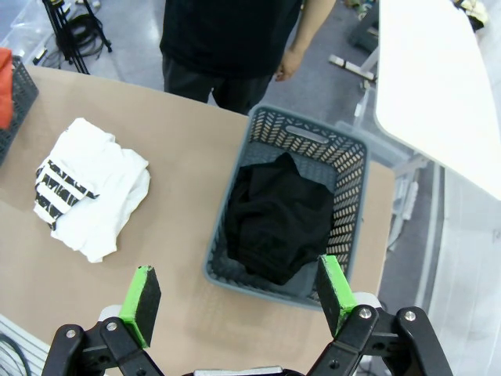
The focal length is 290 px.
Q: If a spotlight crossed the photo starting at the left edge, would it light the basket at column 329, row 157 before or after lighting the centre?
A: After.
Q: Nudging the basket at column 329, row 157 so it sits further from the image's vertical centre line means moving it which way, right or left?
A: Right.
